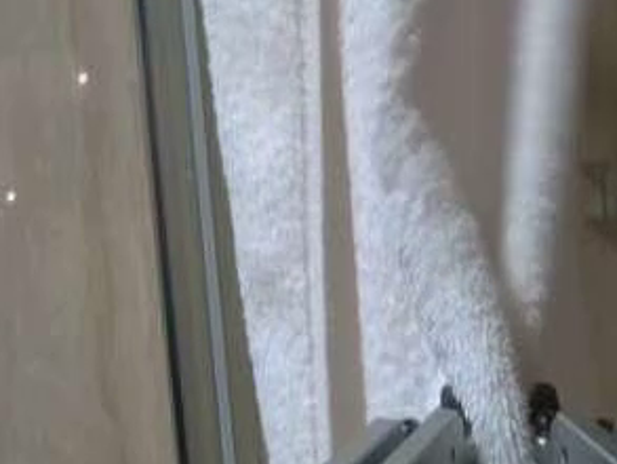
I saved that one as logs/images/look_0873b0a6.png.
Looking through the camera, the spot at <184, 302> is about fifty-eight centimetres away.
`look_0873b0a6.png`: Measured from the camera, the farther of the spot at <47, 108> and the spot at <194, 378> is the spot at <47, 108>.
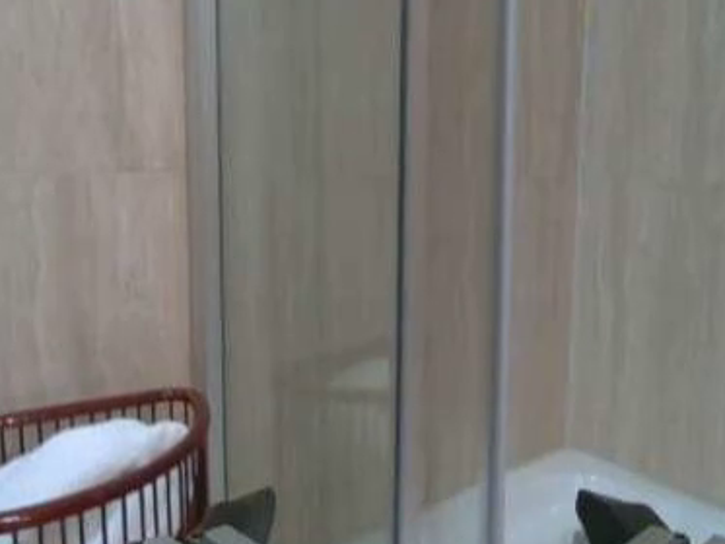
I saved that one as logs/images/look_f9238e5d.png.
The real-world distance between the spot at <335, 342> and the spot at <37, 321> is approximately thirty-six centimetres.
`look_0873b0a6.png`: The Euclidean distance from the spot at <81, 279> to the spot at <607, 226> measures seventy-nine centimetres.
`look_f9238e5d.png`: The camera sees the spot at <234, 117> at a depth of seventy-eight centimetres.
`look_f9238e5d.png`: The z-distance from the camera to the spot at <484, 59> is fifty centimetres.
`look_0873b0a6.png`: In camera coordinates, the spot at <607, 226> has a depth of one hundred eight centimetres.
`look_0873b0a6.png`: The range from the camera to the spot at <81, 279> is ninety-nine centimetres.
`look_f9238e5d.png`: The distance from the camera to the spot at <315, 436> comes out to sixty-seven centimetres.
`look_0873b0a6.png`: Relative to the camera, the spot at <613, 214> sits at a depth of one hundred eight centimetres.
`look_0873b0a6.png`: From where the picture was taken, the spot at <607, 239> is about one hundred eight centimetres away.
